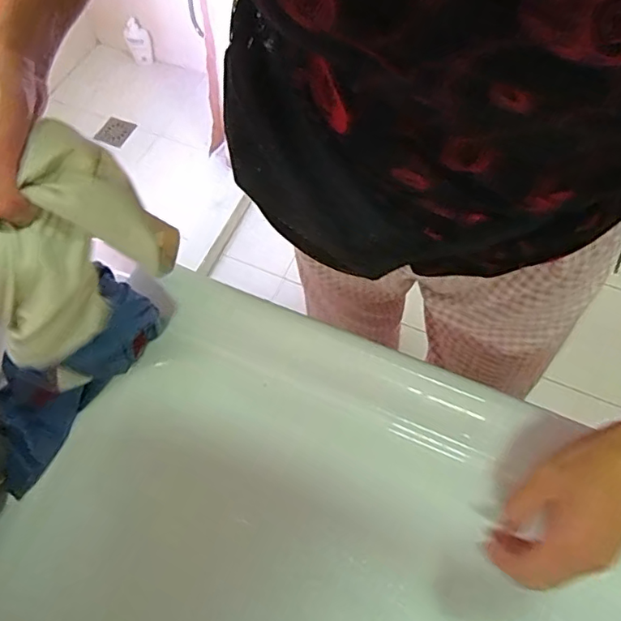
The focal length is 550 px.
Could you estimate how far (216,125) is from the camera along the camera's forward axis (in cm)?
146.4

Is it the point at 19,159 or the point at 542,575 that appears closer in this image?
the point at 19,159

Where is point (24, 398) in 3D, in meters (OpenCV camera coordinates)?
(-0.243, 0.071, 0.468)

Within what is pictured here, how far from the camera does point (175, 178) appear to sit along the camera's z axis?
1.695 m

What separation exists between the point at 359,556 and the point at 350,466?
81 mm

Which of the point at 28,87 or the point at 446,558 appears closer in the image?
the point at 28,87

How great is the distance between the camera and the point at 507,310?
0.581 m

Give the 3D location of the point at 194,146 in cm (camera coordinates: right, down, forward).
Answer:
(-37.8, -53.9, 171.8)

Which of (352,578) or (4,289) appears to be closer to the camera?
(4,289)

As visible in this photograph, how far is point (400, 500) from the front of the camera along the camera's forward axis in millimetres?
570

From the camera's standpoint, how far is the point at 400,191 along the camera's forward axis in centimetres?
37.3

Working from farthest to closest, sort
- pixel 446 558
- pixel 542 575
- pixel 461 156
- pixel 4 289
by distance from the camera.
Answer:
pixel 446 558 > pixel 542 575 > pixel 4 289 > pixel 461 156

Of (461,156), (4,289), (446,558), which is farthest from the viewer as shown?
(446,558)

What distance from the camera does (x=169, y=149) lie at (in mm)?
1702

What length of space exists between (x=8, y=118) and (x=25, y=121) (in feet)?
0.040

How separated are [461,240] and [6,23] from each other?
0.334 meters

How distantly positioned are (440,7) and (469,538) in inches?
19.37

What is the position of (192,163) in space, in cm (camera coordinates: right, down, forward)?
(-38.1, -48.1, 171.4)

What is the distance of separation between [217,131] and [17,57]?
122.2cm

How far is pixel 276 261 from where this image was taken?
1.449 m

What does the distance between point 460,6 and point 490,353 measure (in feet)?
1.635

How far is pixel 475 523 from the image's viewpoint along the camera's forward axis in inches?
21.84

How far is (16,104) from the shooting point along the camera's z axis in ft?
1.049
